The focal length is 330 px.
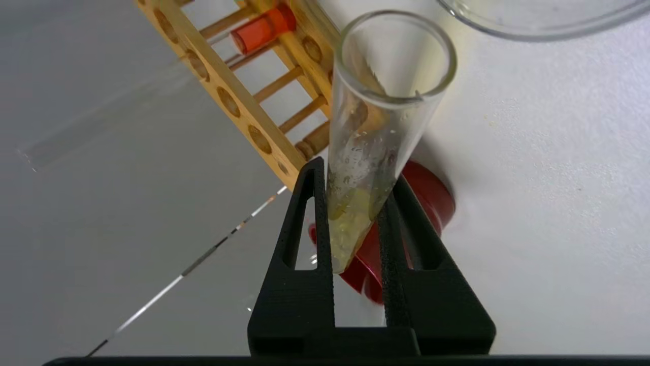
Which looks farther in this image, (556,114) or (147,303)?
(147,303)

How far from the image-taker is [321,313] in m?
0.072

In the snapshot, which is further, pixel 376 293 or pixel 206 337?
pixel 206 337

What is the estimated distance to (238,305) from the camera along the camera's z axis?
392 mm

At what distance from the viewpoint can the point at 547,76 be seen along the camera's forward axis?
0.146m

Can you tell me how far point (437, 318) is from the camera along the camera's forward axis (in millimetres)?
69

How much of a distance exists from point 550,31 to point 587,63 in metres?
0.019

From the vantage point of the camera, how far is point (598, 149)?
15.0 cm

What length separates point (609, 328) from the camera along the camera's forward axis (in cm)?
22.2

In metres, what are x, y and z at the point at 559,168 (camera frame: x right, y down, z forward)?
(0.125, -0.007, 0.171)

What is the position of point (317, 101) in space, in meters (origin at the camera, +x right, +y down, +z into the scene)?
(-0.004, -0.064, 0.265)

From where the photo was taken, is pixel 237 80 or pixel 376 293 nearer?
pixel 237 80

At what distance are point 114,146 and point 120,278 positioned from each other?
0.147m

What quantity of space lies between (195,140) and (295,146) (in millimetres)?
233

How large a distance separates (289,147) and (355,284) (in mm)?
138

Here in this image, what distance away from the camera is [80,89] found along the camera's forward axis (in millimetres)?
363

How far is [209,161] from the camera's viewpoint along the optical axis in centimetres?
40.0

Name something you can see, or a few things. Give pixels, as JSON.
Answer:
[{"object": "tube", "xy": [375, 132]}]
